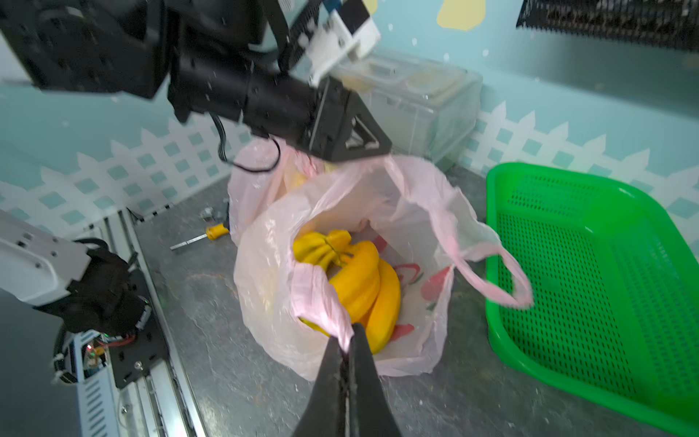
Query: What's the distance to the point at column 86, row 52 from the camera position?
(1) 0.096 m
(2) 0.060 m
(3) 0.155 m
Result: 3
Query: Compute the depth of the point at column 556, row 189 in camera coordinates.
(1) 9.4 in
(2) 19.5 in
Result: 2
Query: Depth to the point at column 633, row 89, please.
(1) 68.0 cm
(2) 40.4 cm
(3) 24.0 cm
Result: 2
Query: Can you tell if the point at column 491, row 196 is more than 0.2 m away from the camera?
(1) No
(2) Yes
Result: 2
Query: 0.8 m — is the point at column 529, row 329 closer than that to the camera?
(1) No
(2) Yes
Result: 2
